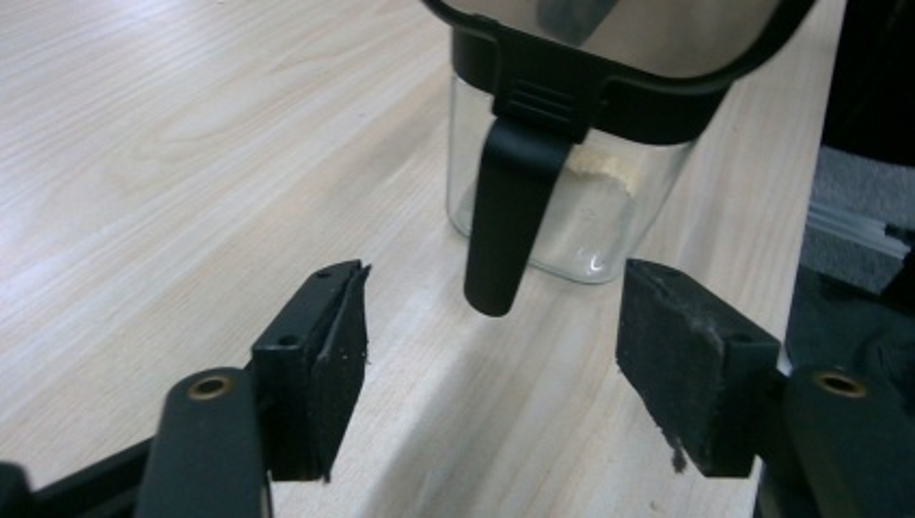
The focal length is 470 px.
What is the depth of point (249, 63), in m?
0.249
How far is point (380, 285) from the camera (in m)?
0.167
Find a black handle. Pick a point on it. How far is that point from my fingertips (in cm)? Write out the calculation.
Where the fingertips would meet: pixel (500, 286), depth ≈ 11.2 cm
Black handle: pixel (525, 152), depth ≈ 10.5 cm
Ahead = object depth − fingertip depth = 10.5 − 11.2 = -0.7 cm
Right of the fingertips ≈ 0.5 cm
Down from the fingertips ≈ -3.0 cm
Total distance = √(ahead² + right² + down²) = √((-0.7)² + 0.5² + (-3.0)²) = 3.1 cm
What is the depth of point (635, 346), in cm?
9.3
